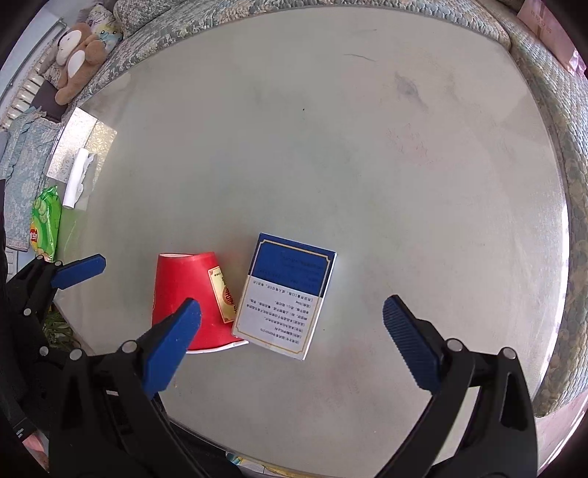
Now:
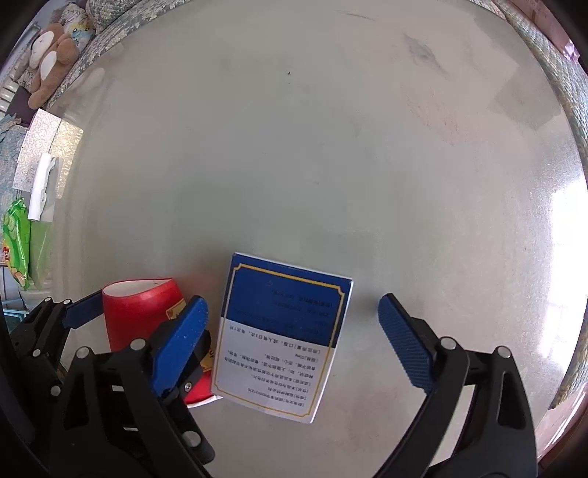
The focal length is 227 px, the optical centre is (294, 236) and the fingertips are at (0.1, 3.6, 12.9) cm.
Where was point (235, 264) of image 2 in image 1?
[260, 240]
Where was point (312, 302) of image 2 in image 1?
[309, 265]
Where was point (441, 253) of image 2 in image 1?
[404, 241]
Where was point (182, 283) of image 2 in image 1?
[216, 256]
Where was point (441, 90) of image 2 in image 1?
[418, 122]
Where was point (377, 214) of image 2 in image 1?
[358, 212]
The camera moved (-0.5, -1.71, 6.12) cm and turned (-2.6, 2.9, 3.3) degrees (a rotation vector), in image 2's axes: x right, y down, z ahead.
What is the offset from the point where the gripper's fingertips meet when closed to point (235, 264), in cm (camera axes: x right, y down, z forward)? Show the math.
In image 1: (260, 240)
Lens distortion: small
With the camera's turn undone = (260, 240) rotated by (2.6, -2.9, -3.3) degrees = (248, 232)
Shift in y = 232 - 264 = -32 px
Pixels from centre = 232 - 236 = -4 px
Depth = (focal length · move down - pixels from centre · move ahead) / shift = (227 · (-1.71) - (-4) · 6.12) / (-32) = (-388.17 - (-24.48)) / (-32) = -363.69 / (-32) = 11.4 cm
Right of the camera ≈ -3.1 cm
Down from the camera ≈ 1.5 cm
Offset = (right, down, depth) - fingertips = (-3.1, 1.5, 11.4) - (0.1, 3.6, 12.9) = (-3.2, -2.1, -1.5) cm
Is that point where the fingertips would close? no
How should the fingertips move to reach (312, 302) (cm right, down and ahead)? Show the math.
In image 1: (309, 265)
Lens distortion: small
With the camera's turn undone = (309, 265) rotated by (2.6, -2.9, -3.3) degrees = (299, 254)
Shift in y = 254 - 302 = -48 px
Pixels from centre = 254 - 236 = 18 px
Depth = (focal length · move down - pixels from centre · move ahead) / shift = (227 · (-1.71) - 18 · 6.12) / (-48) = (-388.17 - 110.16) / (-48) = -498.33 / (-48) = 10.4 cm
Right of the camera = (x - centre x) · depth / focal length = (312 - 294) · 10.4 / 227 = 0.8 cm
Down from the camera = (y - centre y) · depth / focal length = (302 - 236) · 10.4 / 227 = 3.0 cm
Offset = (right, down, depth) - fingertips = (0.8, 3.0, 10.4) - (0.1, 3.6, 12.9) = (0.7, -0.6, -2.5) cm
Is that point where the fingertips would close? maybe
